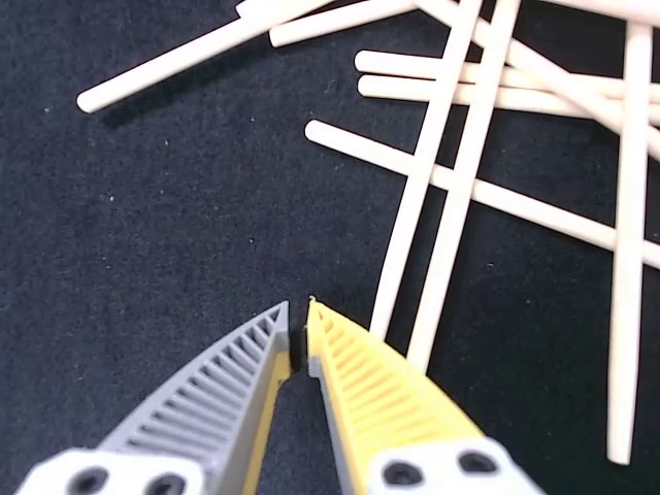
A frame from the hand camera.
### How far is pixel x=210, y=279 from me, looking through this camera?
0.141 m

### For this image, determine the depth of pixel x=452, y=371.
0.130 m

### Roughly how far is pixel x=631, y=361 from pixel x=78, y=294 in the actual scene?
0.156 m

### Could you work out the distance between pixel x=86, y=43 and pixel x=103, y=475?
0.135 m

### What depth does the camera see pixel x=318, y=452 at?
0.133 m

